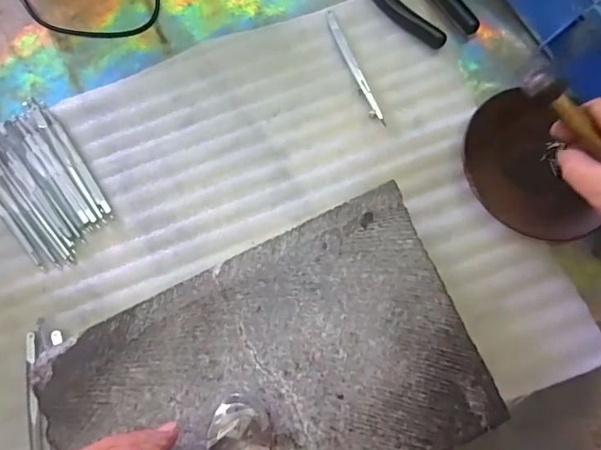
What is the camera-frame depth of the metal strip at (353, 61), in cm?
37.4
